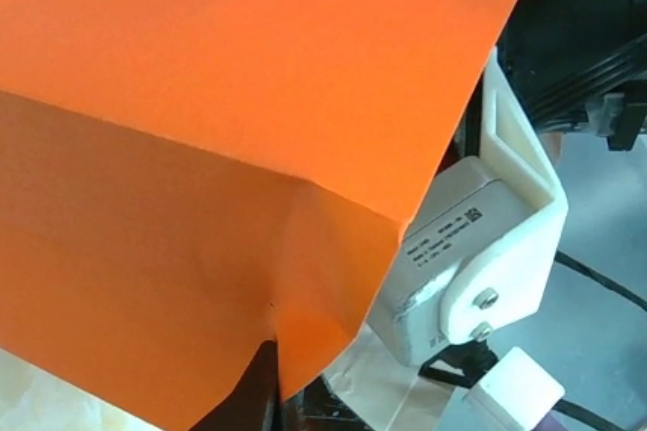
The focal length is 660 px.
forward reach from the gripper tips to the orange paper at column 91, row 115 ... 0.3 inches
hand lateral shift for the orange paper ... Left by 1.3 inches
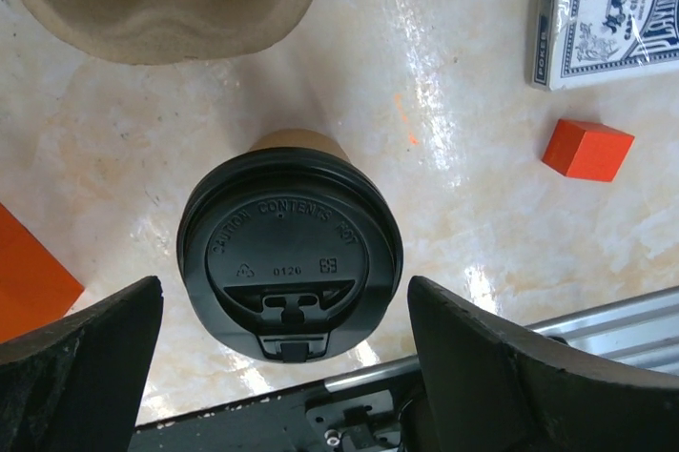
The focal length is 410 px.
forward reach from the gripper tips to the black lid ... 0.4 inches
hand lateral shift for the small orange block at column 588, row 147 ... Right by 5.9 inches
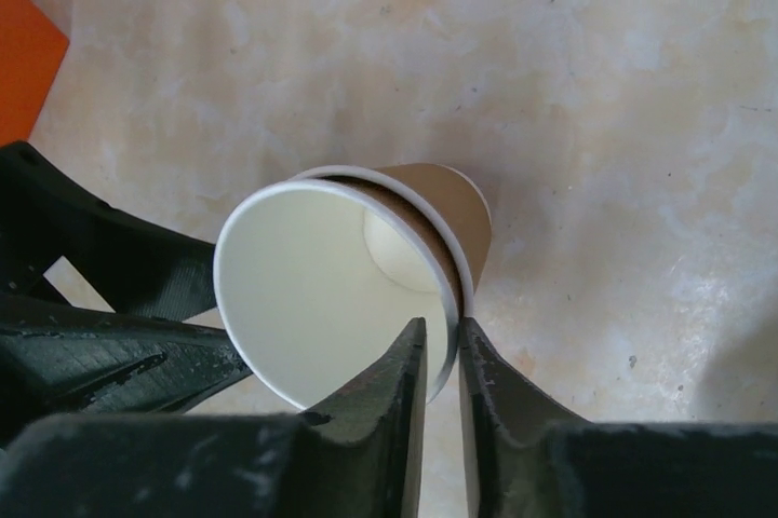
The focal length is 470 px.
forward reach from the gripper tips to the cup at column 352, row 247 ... 2.2 inches
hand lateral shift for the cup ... Left by 1.6 inches
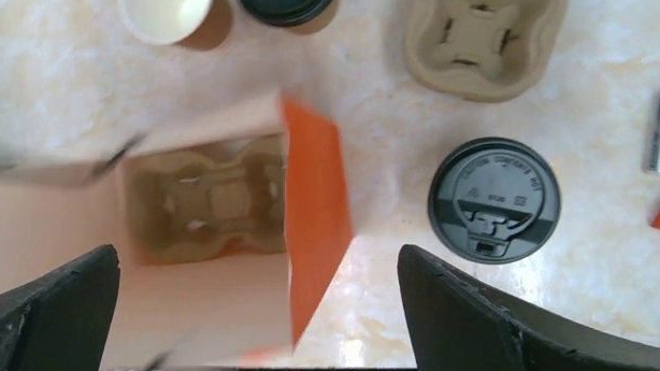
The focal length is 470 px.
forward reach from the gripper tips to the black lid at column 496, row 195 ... 4.9 inches
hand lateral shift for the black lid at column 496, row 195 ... Right by 6.4 inches
